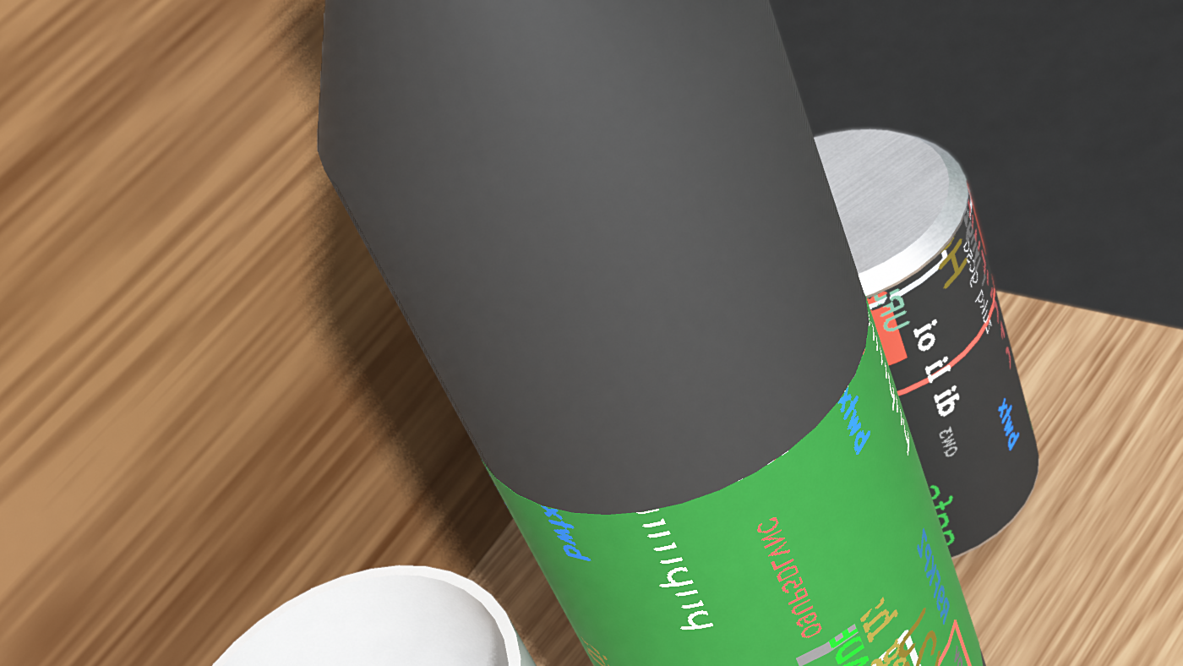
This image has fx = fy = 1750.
1. distance from camera to point column 990, row 240?
Depth: 2.048 m.
2. Judge whether point column 809, row 494 lies more than 0.8 m away from the camera.
No.
3. please estimate depth for point column 1033, row 11
About 2.371 m.
